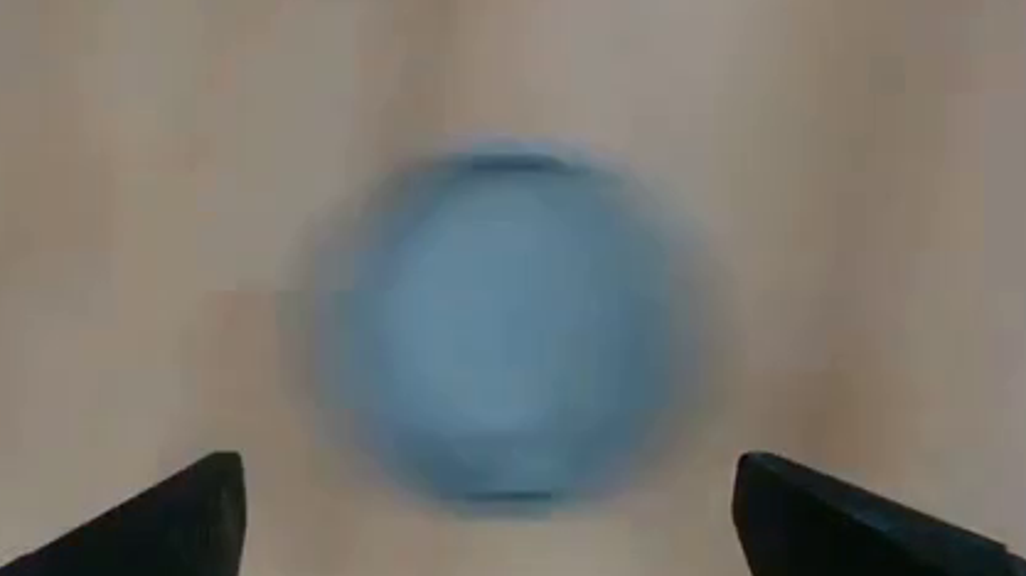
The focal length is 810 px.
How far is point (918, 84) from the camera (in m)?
0.193
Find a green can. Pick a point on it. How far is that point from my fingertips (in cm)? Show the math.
Where the fingertips would meet: pixel (506, 480), depth ≈ 10.9 cm
Green can: pixel (503, 321), depth ≈ 21.5 cm
Forward = object depth - fingertip depth = 21.5 - 10.9 = 10.6 cm
Right of the fingertips ≈ 0.9 cm
Down from the fingertips ≈ -2.5 cm
Straight-line distance = sqrt(forward^2 + right^2 + down^2) = sqrt(10.6^2 + 0.9^2 + (-2.5)^2) = 10.9 cm
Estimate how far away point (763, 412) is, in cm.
20.0
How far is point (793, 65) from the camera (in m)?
0.200
